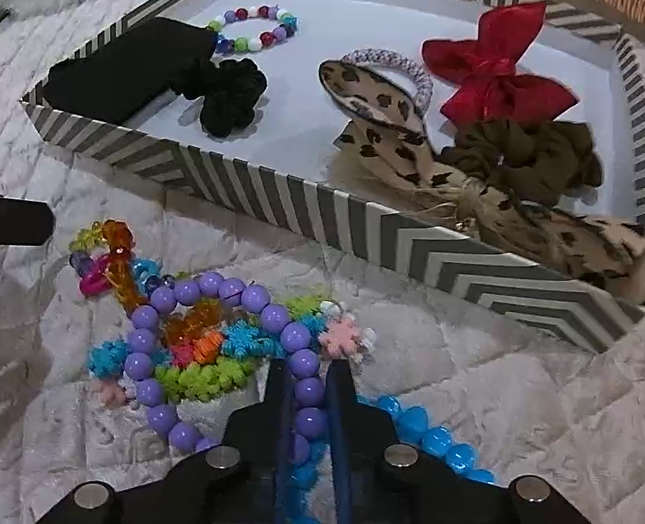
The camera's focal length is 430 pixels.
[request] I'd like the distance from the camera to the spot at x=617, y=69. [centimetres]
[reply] 20.3cm
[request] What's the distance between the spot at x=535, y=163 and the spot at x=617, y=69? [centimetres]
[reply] 15.1cm
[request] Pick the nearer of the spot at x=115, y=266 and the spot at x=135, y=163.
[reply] the spot at x=115, y=266
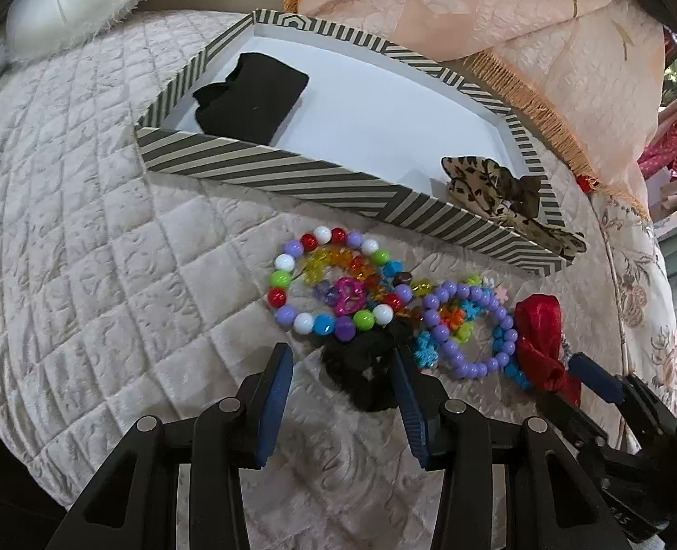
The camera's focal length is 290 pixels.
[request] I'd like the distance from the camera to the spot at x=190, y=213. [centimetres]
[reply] 13.6cm
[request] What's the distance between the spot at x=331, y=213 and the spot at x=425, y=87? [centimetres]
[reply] 23.7cm
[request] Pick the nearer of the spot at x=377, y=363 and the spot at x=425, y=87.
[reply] the spot at x=377, y=363
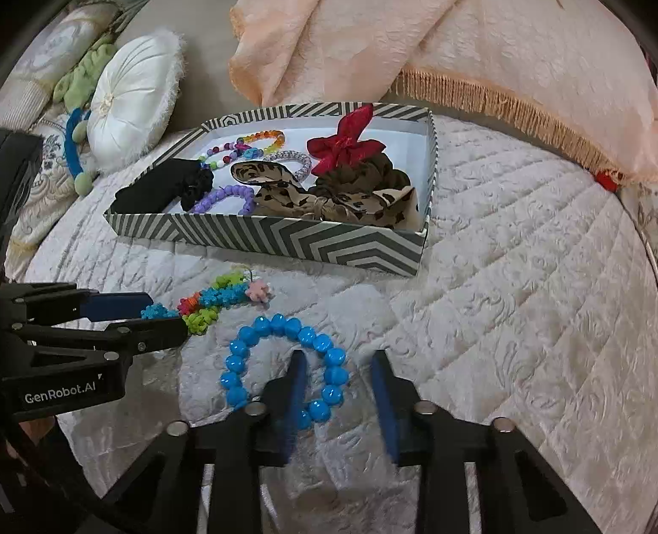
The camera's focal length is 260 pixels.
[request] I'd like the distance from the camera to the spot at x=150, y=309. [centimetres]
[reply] 13.5cm
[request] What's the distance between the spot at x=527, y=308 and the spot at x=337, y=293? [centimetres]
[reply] 11.7cm
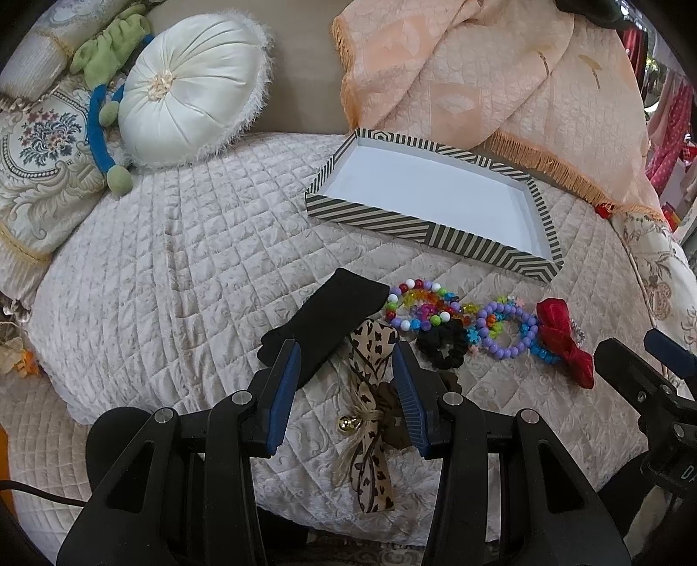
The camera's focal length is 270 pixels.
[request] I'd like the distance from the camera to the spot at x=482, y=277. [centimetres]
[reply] 27.5cm
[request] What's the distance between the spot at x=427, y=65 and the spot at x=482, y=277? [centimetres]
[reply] 40.3cm
